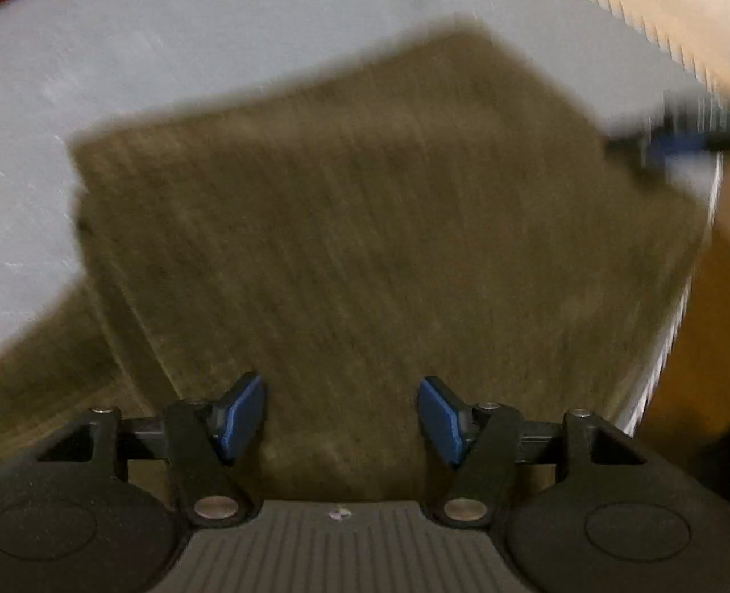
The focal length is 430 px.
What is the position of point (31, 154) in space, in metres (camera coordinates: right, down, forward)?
(-0.263, -0.112, 0.245)

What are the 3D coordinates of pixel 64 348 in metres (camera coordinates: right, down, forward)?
(-0.127, 0.023, 0.147)

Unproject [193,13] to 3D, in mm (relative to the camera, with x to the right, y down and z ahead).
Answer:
(-183, -307, 358)

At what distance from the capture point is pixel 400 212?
19.4 cm

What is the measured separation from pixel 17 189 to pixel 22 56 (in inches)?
10.18

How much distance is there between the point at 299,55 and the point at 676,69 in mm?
660

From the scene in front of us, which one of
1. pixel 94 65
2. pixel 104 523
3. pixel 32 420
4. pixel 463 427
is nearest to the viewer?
pixel 104 523

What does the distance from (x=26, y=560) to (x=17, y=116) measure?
406 millimetres

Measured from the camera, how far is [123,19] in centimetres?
34.9

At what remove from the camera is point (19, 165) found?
239 millimetres

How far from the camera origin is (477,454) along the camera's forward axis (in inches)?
3.19

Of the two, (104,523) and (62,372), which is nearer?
(104,523)

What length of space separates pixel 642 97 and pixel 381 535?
1.890 feet

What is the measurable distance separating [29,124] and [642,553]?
439mm

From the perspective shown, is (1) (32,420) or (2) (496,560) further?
(1) (32,420)

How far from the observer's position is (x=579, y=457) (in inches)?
2.94

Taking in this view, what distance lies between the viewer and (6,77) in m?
0.292

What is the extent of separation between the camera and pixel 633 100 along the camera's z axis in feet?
1.307

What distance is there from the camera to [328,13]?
1.242ft

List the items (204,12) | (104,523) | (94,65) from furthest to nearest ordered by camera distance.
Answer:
1. (204,12)
2. (94,65)
3. (104,523)

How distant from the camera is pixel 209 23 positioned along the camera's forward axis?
0.349 m

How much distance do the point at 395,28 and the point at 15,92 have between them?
15.96 inches

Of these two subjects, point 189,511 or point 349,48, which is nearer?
point 189,511
